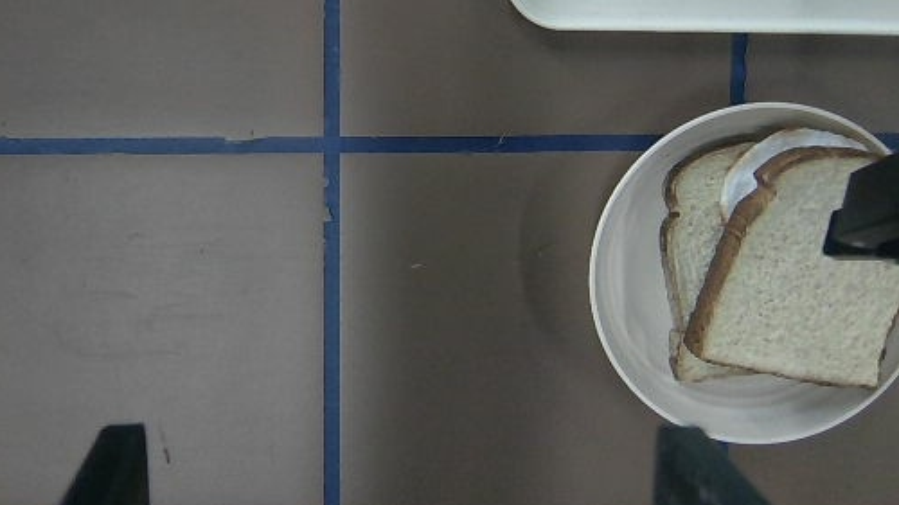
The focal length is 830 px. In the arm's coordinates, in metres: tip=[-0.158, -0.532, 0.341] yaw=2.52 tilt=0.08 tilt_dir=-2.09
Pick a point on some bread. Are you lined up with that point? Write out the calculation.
Bread: at (783, 310)
Going straight down, the gripper lands at: (360, 221)
Error right in the image: about 0.236 m
Error up in the image: about -0.050 m
Image right, in the arm's axes = (cos(yaw), sin(yaw)) = (cos(2.52), sin(2.52)) = (-0.813, 0.582)
Image up, in the arm's axes = (-sin(yaw), cos(yaw)) = (-0.582, -0.813)
Move = error right * image right + error up * image up = 0.236 * (-0.813, 0.582) + (-0.050) * (-0.582, -0.813) = (-0.163, 0.178) m
Target = tip + move = (-0.158, -0.532) + (-0.163, 0.178) = (-0.321, -0.354) m
Distance to move = sqrt((-0.163)^2 + 0.178^2) = 0.241 m
Lined up (within 0.02 m)? 0.241 >= 0.02, so no
